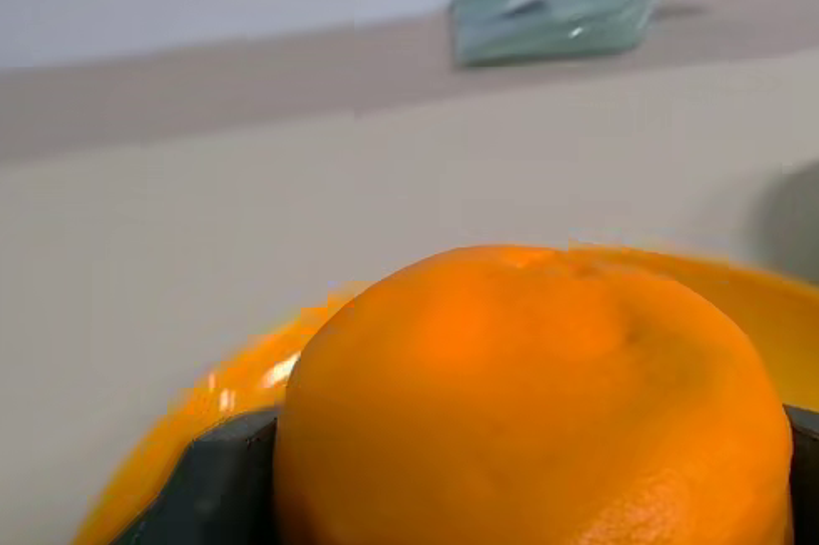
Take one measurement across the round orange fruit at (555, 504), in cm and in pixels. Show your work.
Actual span ≈ 5.8 cm
Edges: (278, 504), (789, 504)
Apparent span = 789 - 278 = 511 px
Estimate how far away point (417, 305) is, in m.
0.080
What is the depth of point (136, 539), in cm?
6.4
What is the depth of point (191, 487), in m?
0.070
